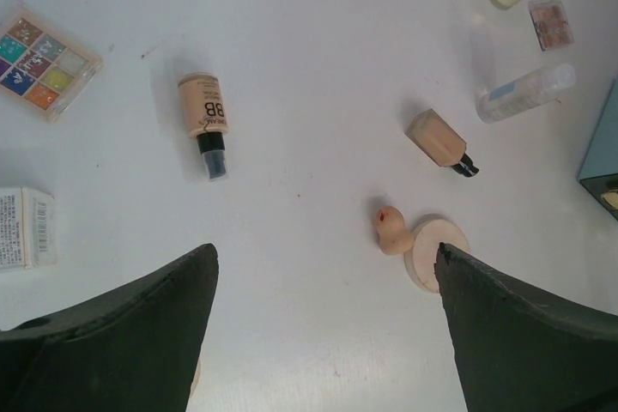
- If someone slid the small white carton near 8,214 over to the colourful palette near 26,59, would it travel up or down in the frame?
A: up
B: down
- A
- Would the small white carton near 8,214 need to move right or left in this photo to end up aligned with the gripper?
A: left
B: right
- B
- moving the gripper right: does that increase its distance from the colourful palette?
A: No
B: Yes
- B
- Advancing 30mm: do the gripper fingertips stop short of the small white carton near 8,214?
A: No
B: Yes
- B
